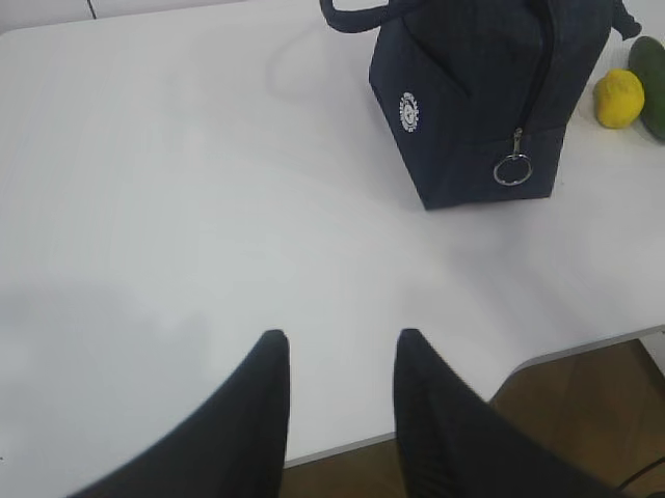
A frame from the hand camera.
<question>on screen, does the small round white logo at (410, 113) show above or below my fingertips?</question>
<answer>above</answer>
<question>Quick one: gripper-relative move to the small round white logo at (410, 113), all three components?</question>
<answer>57 mm to the right, then 18 mm up, then 315 mm forward</answer>
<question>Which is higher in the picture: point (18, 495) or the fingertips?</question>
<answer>the fingertips</answer>
